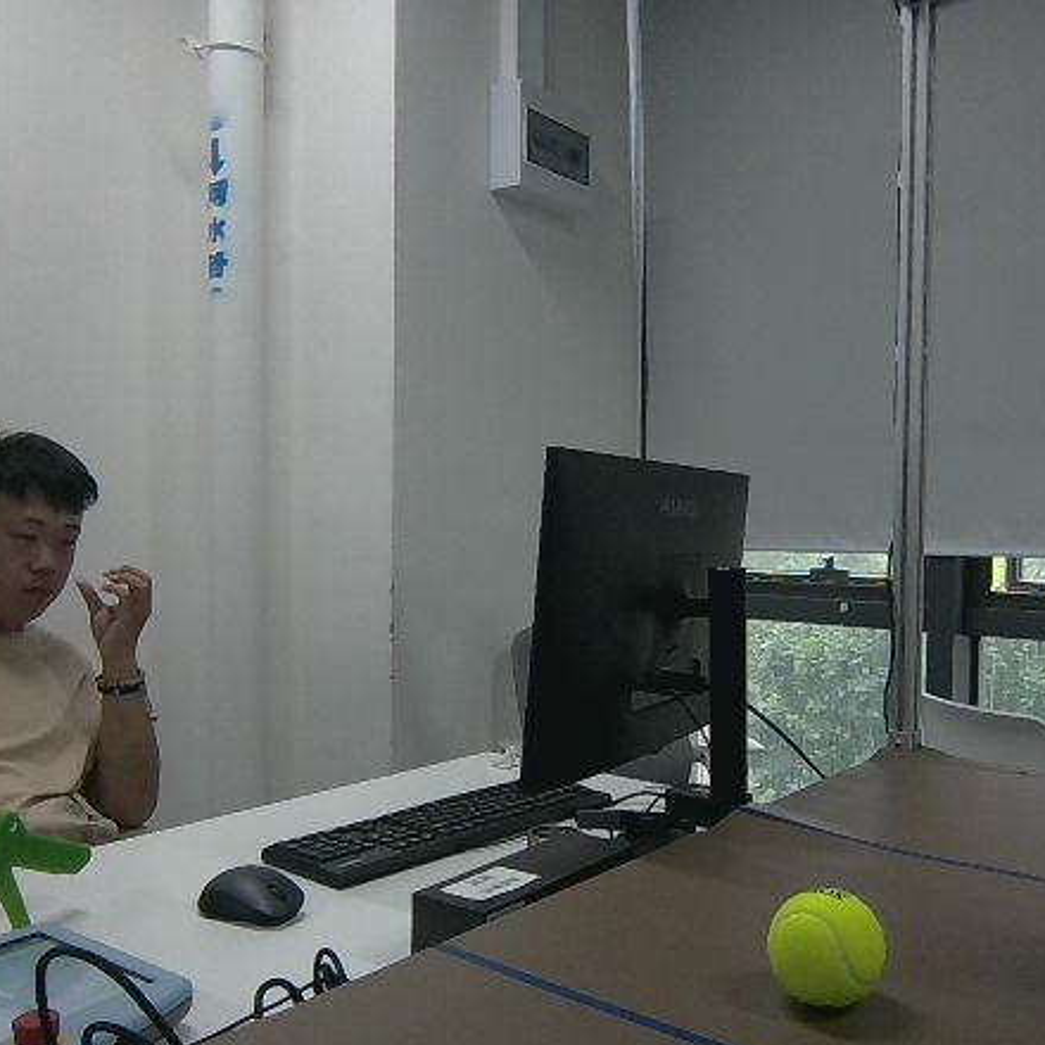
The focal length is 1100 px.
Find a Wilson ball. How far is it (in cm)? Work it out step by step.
Location: (825, 939)
Edge pixels: (768, 947), (887, 947)
Span in pixels = 887 - 768 = 119 px
Physical span: about 6.8 cm
Distance = focal length * physical span / span in pixels = 1100 * 6.8 / 119 = 62.9 cm
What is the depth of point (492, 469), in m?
2.619
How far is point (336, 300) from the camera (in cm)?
243.3
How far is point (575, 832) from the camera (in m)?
1.173
